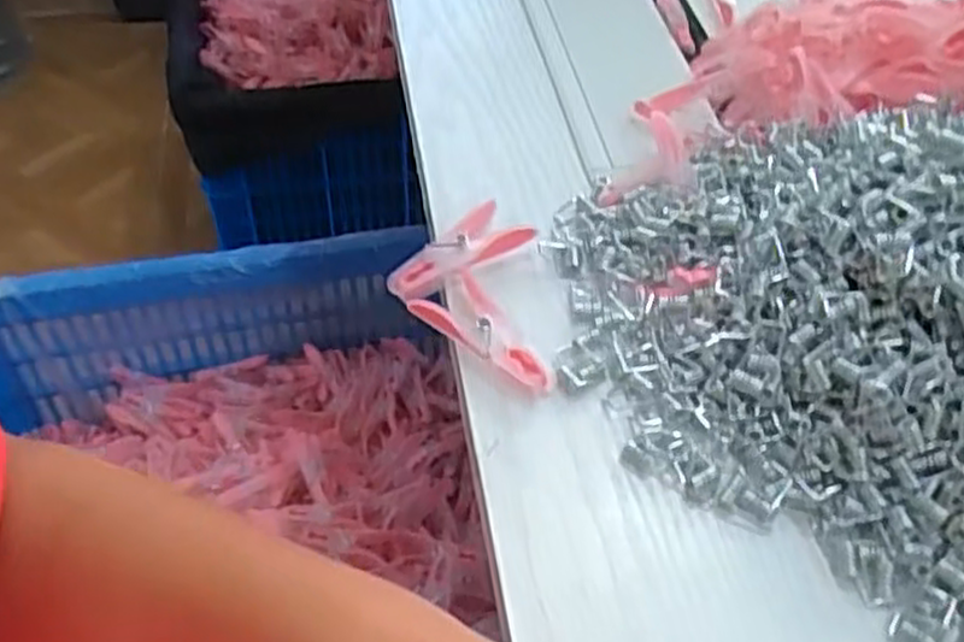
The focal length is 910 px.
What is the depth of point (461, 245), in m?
0.460
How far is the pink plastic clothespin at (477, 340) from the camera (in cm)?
43.1
